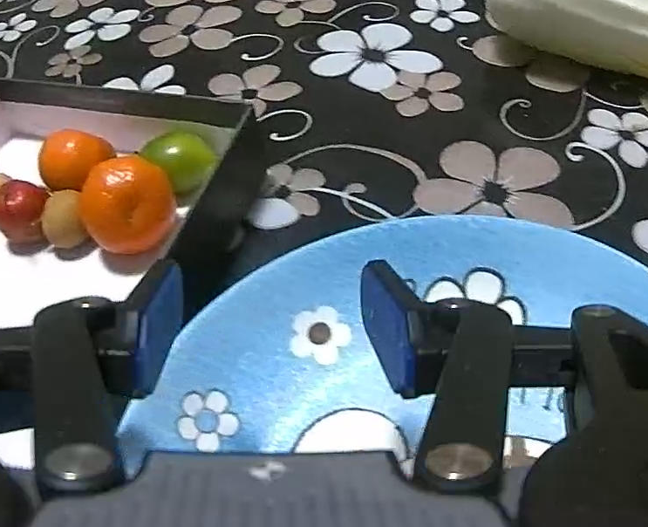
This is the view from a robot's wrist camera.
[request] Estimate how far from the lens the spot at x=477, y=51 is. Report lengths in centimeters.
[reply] 36 cm.
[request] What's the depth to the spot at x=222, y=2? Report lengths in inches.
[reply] 17 in.
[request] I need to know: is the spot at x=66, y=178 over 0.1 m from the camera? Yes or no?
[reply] Yes.
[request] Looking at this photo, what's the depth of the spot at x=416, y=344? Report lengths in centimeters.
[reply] 10 cm.
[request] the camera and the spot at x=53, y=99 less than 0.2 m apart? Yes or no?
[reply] No.
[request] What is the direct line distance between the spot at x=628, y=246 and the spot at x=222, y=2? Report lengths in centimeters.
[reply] 32 cm.
